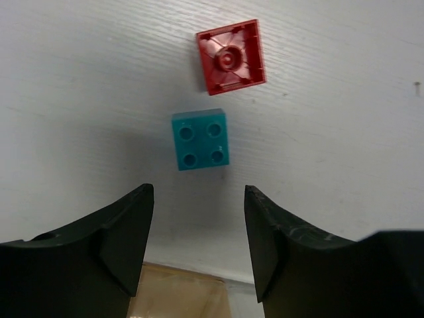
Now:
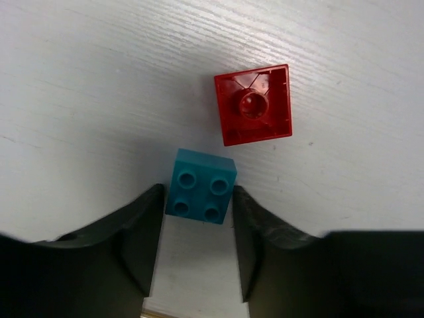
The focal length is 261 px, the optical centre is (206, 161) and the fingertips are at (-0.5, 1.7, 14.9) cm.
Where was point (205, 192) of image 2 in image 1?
[205, 138]
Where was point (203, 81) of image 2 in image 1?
[186, 44]
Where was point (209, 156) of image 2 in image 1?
[200, 111]
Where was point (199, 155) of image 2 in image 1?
[191, 112]
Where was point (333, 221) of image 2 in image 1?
[311, 165]
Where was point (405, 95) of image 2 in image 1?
[359, 45]
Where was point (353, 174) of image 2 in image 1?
[324, 120]
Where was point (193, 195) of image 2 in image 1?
[195, 144]
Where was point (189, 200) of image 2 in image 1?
[193, 150]
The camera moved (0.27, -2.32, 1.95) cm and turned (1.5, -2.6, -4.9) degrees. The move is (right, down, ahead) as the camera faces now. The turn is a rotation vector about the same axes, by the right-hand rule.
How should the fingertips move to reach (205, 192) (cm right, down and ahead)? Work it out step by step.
Same point in image 1: (205, 138)
Lens distortion: small
Corrected for the turn = (205, 138) rotated by (-1.5, 2.6, 4.9) degrees = (219, 145)
Disparity in y = 145 - 192 = -47 px
Pixels from centre = 145 - 161 = -16 px
Depth = (focal length * move down - pixels from centre * move ahead) / disparity = (261 * (-2.32) - (-16) * 1.95) / (-47) = (-605.52 - (-31.2)) / (-47) = -574.32 / (-47) = 12.2 cm
Right of the camera = (x - centre x) * depth / focal length = (205 - 206) * 12.2 / 261 = 0.0 cm
Down from the camera = (y - centre y) * depth / focal length = (192 - 161) * 12.2 / 261 = 1.4 cm
Offset = (right, down, depth) - fingertips = (0.0, 1.4, 12.2) - (-0.5, 1.7, 14.9) = (0.5, -0.3, -2.7) cm
Would the fingertips close on that exact spot? no
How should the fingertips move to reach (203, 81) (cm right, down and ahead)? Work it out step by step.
Same point in image 1: (186, 44)
Lens distortion: small
Corrected for the turn = (186, 44) rotated by (-1.5, 2.6, 4.9) degrees = (208, 52)
Disparity in y = 52 - 81 = -29 px
Pixels from centre = 52 - 161 = -109 px
Depth = (focal length * move down - pixels from centre * move ahead) / disparity = (261 * (-2.32) - (-109) * 1.95) / (-29) = (-605.52 - (-212.55)) / (-29) = -392.97 / (-29) = 13.6 cm
Right of the camera = (x - centre x) * depth / focal length = (203 - 206) * 13.6 / 261 = -0.2 cm
Down from the camera = (y - centre y) * depth / focal length = (81 - 161) * 13.6 / 261 = -4.2 cm
Offset = (right, down, depth) - fingertips = (-0.2, -4.2, 13.6) - (-0.5, 1.7, 14.9) = (0.3, -5.9, -1.3) cm
Would the fingertips close on that exact spot? no
